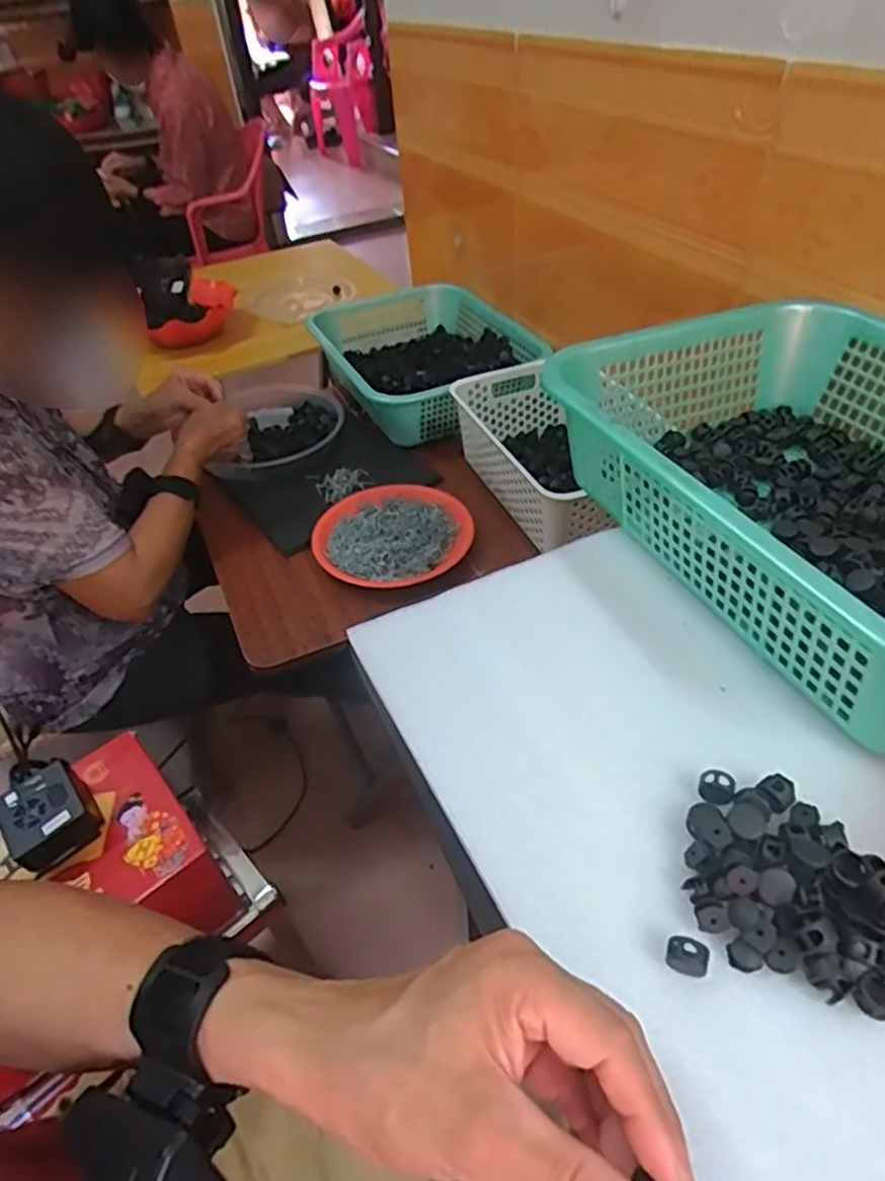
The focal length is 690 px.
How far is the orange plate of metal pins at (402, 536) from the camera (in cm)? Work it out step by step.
Edge pixels: (310, 544), (475, 530)
Actual size ≈ 21.0 cm
Size in the image = sqrt((475 - 310)^2 + (544 - 530)^2) = 166 px
Depth = focal length * actual size / size in the image = 690 * 21.0 / 166 = 87.3 cm
